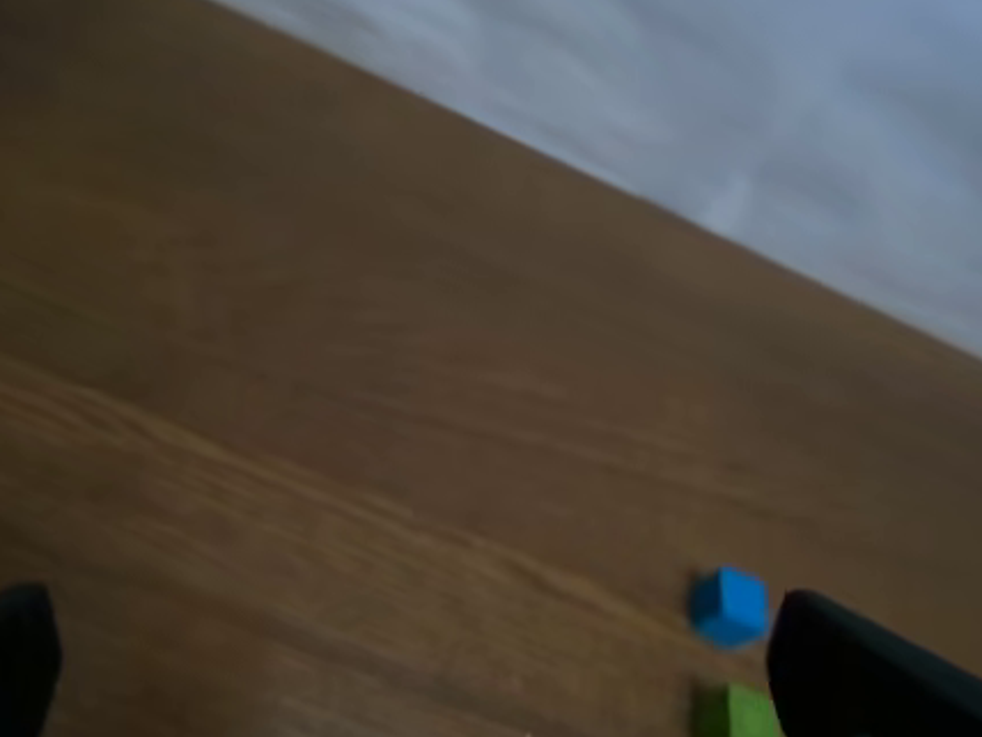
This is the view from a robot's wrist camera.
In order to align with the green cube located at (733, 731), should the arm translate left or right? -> Right, no doubt.
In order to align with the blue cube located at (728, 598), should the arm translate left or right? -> Right, no doubt.
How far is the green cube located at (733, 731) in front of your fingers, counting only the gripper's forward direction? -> Approximately 6.3 in.
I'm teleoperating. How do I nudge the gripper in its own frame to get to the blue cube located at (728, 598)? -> It's 5.9 in to the right, 7.8 in down and 8.6 in forward in the gripper's frame.
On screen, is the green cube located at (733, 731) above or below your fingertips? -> In the image, the green cube located at (733, 731) is below the fingertips.
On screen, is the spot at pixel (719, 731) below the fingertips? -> Yes.
